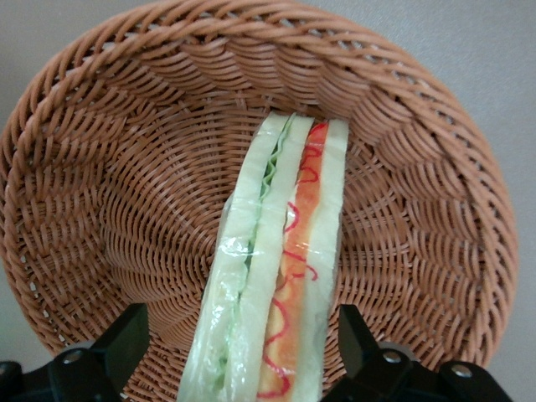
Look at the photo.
Say whether the reddish-brown woven wicker basket at column 126, row 193 is left of the gripper.
a) No
b) Yes
=> b
How far in the gripper's pointing direction does the reddish-brown woven wicker basket at column 126, row 193 lie beyond the fingertips?
a) 65 millimetres
b) 43 millimetres
=> a
Measure how far the reddish-brown woven wicker basket at column 126, row 193 sits above or below the gripper's centerline in the wrist view.
a) up 51 millimetres
b) down 51 millimetres
=> a
